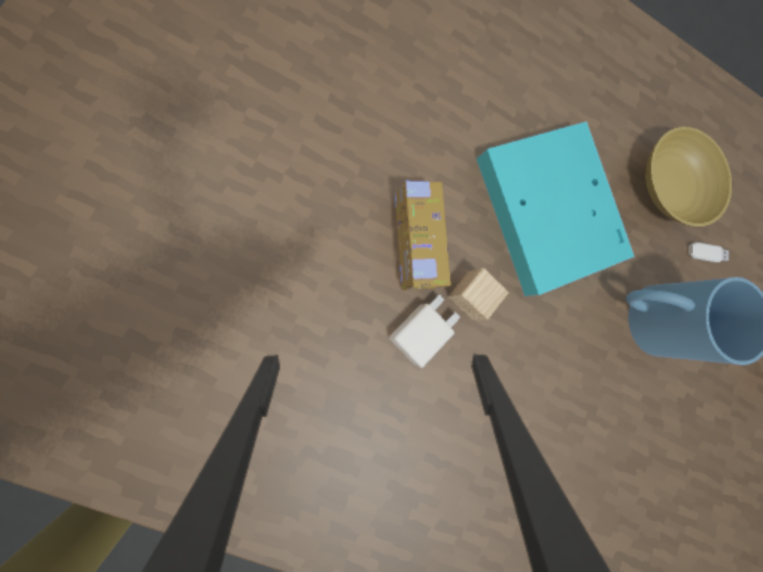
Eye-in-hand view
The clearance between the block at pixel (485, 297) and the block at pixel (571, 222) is 0.034 m.
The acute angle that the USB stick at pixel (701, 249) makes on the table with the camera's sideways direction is 6 deg.
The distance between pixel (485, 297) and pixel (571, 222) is 0.124 m.
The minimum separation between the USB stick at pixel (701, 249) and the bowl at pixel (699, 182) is 0.024 m.
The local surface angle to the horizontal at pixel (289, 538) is 0 deg.
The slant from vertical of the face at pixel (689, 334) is 0 deg.
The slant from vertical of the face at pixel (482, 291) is 90 deg.
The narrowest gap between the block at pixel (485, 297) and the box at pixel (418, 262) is 0.014 m.
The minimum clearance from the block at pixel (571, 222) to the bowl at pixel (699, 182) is 0.048 m.
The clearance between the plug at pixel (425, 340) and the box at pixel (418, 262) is 0.007 m.
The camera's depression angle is 76 deg.
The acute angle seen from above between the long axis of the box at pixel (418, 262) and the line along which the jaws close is 86 deg.
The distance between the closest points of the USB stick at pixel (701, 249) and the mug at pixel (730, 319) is 0.048 m.
